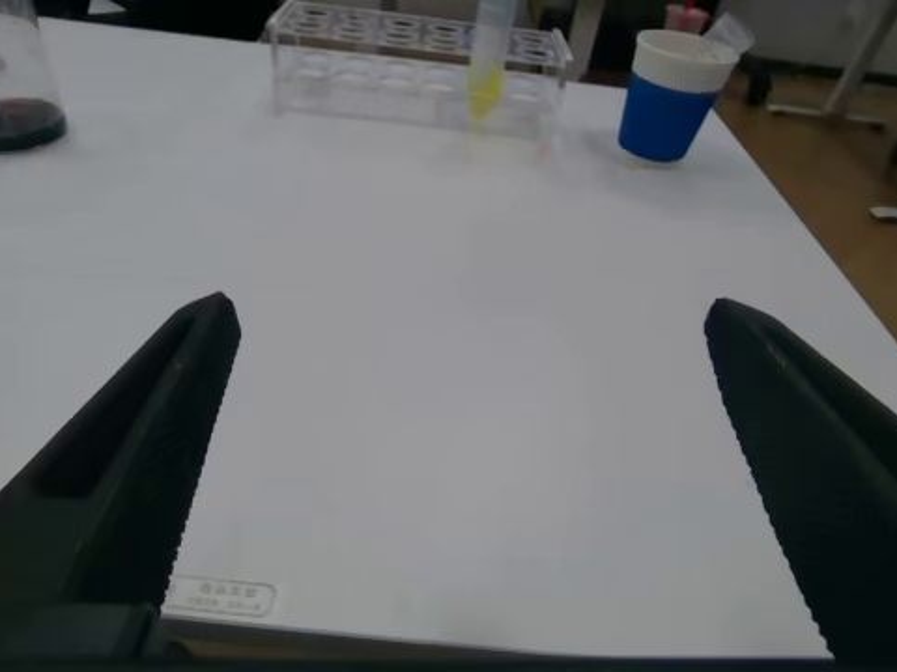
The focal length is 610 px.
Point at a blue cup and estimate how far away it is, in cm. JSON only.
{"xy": [683, 66], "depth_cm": 44.4}
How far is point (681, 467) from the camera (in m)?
0.284
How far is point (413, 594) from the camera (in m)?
0.227
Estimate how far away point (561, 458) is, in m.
0.280
